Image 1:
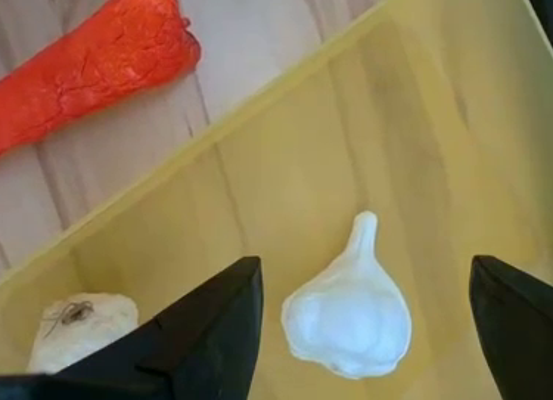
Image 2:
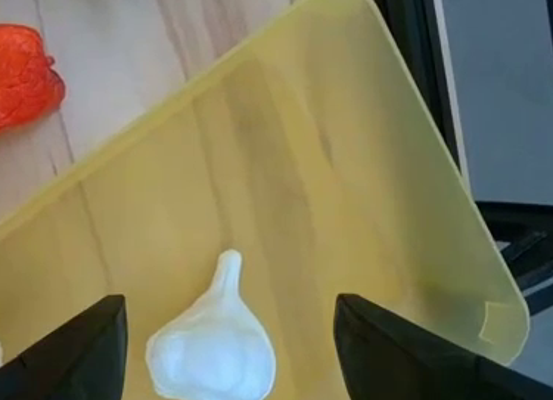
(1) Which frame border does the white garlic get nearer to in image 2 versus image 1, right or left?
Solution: left
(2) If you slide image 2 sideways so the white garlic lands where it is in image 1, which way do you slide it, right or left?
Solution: right
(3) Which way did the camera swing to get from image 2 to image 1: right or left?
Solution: left
